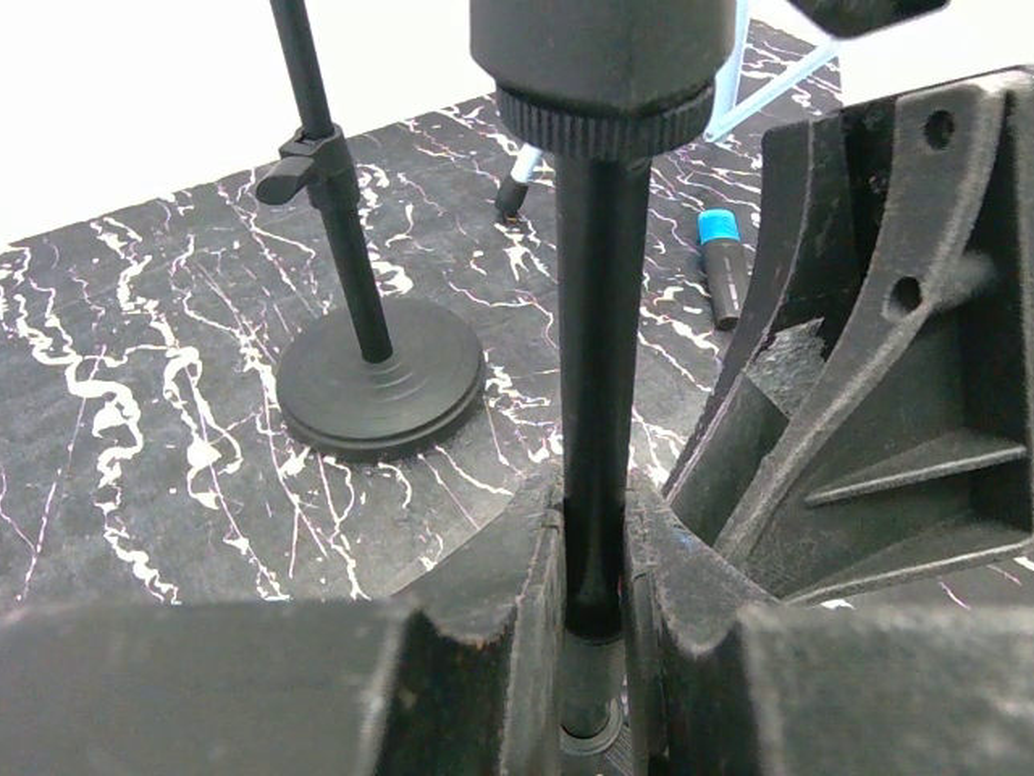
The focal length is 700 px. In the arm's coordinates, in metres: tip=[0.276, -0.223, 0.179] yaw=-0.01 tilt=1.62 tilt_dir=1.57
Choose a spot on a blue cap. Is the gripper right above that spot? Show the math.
Blue cap: pixel (716, 222)
Spot straight below the gripper: (575, 730)
Error right in the image ~ 0.085 m
Error up in the image ~ 0.323 m
Image right, in the arm's axes = (cos(yaw), sin(yaw)) = (cos(-0.01), sin(-0.01)) = (1.000, -0.010)
Image up, in the arm's axes = (-sin(yaw), cos(yaw)) = (0.010, 1.000)
Move = error right * image right + error up * image up = 0.085 * (1.000, -0.010) + 0.323 * (0.010, 1.000) = (0.088, 0.322) m
Target = tip + move = (0.276, -0.223) + (0.088, 0.322) = (0.364, 0.099) m
Distance to move = sqrt(0.088**2 + 0.322**2) = 0.334 m
Lined up (within 0.02 m)? 0.334 >= 0.02, so no
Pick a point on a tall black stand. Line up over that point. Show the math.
Tall black stand: pixel (378, 395)
Spot straight below the gripper: (575, 730)
Error right in the image ~ -0.108 m
Error up in the image ~ 0.155 m
Image right, in the arm's axes = (cos(yaw), sin(yaw)) = (cos(-0.01), sin(-0.01)) = (1.000, -0.010)
Image up, in the arm's axes = (-sin(yaw), cos(yaw)) = (0.010, 1.000)
Move = error right * image right + error up * image up = -0.108 * (1.000, -0.010) + 0.155 * (0.010, 1.000) = (-0.106, 0.156) m
Target = tip + move = (0.276, -0.223) + (-0.106, 0.156) = (0.170, -0.067) m
Distance to move = sqrt((-0.106)**2 + 0.156**2) = 0.189 m
Lined up already (within 0.02 m)? 0.189 >= 0.02, so no
